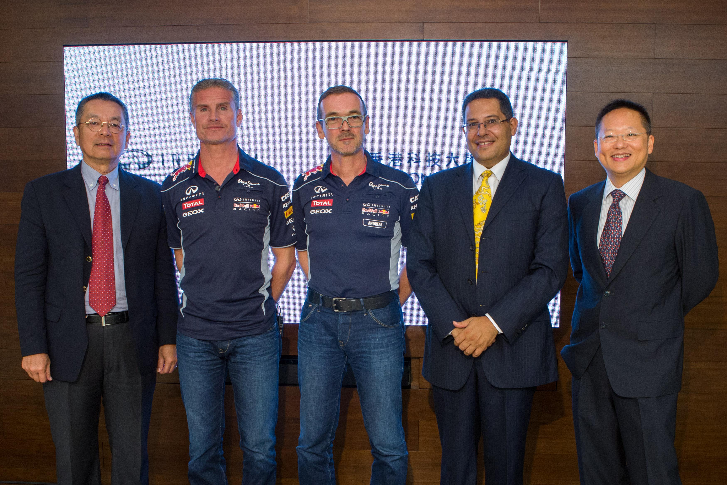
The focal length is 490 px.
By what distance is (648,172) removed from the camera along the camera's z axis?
2014mm

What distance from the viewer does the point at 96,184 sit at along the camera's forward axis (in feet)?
7.01

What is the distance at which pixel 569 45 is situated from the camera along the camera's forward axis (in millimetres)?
2631

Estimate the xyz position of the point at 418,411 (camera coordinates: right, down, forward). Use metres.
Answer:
(0.32, 0.97, 2.80)

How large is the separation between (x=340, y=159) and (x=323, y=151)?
0.55 metres

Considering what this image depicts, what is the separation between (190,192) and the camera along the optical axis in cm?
216

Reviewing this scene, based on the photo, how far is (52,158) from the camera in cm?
283

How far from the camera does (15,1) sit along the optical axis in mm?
2814

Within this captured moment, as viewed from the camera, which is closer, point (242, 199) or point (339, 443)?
point (242, 199)

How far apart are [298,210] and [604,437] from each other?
64.1 inches

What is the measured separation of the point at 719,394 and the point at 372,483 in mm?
2011

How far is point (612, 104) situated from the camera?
2062mm

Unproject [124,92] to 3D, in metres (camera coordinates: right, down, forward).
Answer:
(-1.36, -0.85, 2.76)

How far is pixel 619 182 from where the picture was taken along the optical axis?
2045 millimetres

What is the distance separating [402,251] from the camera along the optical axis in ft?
8.84

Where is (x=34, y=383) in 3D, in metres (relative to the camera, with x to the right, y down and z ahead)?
(-1.96, 0.84, 2.90)

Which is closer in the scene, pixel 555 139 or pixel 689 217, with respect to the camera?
pixel 689 217

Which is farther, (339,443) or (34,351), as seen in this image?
(339,443)

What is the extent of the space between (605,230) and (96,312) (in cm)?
216

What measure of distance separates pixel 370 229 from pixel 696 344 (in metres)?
2.00

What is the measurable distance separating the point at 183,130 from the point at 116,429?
1572 millimetres
